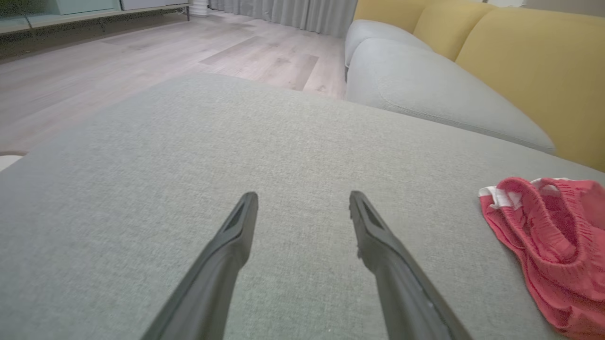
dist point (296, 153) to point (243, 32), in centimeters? 272.0 centimeters
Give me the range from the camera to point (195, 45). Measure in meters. 1.809 meters
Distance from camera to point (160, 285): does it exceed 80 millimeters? yes
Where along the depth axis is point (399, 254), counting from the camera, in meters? 0.071 meters
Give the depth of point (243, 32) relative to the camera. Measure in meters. 2.417 meters
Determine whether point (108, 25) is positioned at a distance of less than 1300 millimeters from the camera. no
